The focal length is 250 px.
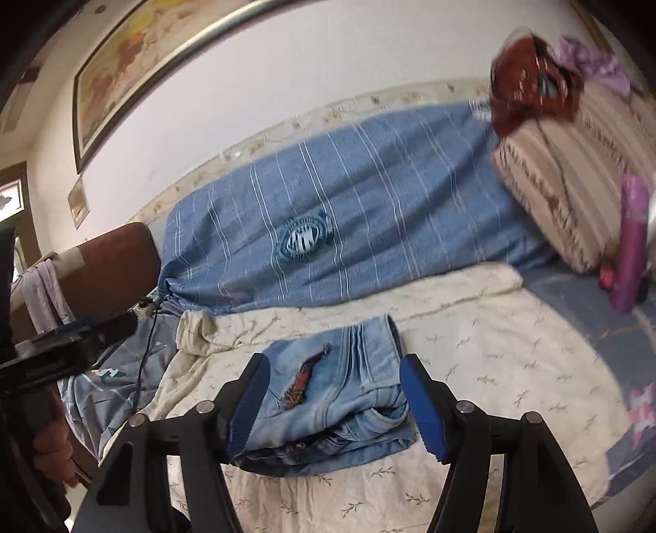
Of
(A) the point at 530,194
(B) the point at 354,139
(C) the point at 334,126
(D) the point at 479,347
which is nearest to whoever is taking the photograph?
(D) the point at 479,347

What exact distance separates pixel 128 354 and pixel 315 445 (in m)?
0.559

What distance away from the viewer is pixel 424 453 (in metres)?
0.212

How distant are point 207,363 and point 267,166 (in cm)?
54.2

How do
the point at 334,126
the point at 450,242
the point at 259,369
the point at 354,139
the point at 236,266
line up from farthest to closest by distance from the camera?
the point at 334,126, the point at 236,266, the point at 354,139, the point at 450,242, the point at 259,369

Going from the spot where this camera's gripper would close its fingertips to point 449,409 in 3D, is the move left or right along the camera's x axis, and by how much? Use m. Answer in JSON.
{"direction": "right", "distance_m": 0.042}

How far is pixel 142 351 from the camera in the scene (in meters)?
0.500

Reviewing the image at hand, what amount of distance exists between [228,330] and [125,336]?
0.493 meters

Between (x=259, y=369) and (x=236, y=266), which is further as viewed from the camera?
(x=236, y=266)

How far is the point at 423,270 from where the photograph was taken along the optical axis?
50.4 cm

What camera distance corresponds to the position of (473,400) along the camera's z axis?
236mm

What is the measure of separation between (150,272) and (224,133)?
0.731 metres

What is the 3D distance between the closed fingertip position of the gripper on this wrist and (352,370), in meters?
0.187

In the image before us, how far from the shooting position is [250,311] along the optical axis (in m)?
0.639

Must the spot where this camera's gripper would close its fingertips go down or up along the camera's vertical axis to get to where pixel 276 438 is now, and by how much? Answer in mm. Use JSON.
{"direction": "down", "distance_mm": 114}

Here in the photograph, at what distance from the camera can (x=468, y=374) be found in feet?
0.885

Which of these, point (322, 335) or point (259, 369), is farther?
point (322, 335)

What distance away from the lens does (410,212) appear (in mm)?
522

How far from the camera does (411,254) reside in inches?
20.61

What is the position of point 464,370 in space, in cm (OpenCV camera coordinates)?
(16.8, 10.4, 27.9)

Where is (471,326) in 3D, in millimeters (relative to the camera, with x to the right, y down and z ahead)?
(209, 57, 336)

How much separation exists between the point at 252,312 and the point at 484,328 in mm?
537

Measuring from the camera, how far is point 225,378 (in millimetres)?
463

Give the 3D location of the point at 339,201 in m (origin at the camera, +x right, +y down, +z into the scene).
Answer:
(0.016, -0.211, 0.584)

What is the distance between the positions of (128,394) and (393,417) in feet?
1.796

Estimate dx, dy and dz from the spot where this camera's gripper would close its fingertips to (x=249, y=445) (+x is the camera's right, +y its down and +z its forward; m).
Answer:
(-0.090, 0.131, 0.091)

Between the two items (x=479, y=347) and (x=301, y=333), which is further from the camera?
(x=301, y=333)
